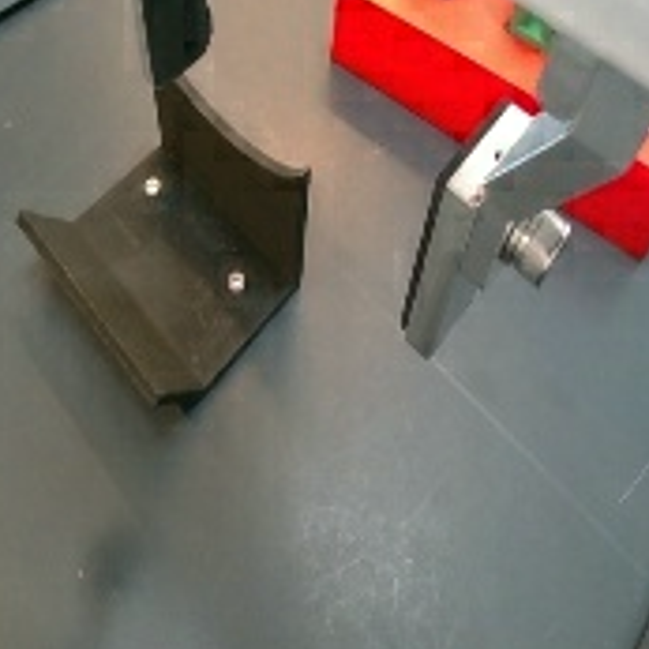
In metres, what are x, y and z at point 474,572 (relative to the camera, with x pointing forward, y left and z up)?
(0.291, -0.070, -0.088)

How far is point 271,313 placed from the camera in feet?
1.087

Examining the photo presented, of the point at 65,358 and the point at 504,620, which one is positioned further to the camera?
the point at 65,358

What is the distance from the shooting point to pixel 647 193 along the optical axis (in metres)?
0.350

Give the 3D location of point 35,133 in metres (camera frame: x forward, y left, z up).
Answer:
(0.375, 0.196, 0.098)

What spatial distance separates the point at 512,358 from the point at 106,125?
281 millimetres

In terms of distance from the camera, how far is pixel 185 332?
31.8cm

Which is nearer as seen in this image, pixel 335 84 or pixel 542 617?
pixel 542 617

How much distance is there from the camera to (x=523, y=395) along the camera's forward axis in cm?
33.2

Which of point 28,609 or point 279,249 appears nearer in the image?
point 28,609

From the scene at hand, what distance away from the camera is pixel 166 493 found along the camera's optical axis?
11.39 inches

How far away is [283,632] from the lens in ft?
0.888

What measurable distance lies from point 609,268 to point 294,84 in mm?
223

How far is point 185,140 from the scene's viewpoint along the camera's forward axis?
34.1 cm

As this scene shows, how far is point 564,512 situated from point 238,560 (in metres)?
0.163

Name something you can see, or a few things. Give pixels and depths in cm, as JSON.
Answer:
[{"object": "dark fixture", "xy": [174, 271], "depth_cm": 33.2}]

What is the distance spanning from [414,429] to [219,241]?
0.449 ft

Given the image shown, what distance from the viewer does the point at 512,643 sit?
0.280 metres
